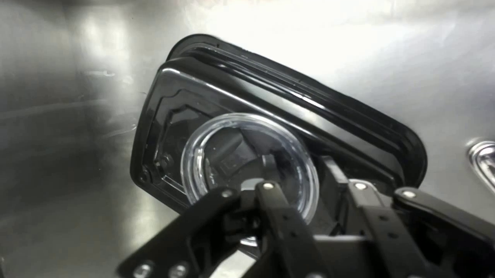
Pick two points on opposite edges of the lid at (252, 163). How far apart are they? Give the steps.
Physical size ≈ 9.3 cm
Edge pixels: (183, 152), (317, 174)
Apparent size = √((317 − 183)² + (174 − 152)²) = 136 px
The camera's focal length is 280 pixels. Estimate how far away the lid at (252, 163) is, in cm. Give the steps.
Distance = focal length × physical size / apparent size = 280 × 9.3 / 136 = 19.1 cm
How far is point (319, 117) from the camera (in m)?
0.191
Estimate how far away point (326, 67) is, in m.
0.204
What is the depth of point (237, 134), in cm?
18.7
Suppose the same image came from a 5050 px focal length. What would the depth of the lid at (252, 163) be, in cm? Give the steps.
Distance = focal length × physical size / apparent size = 5050 × 9.3 / 136 = 345.3 cm
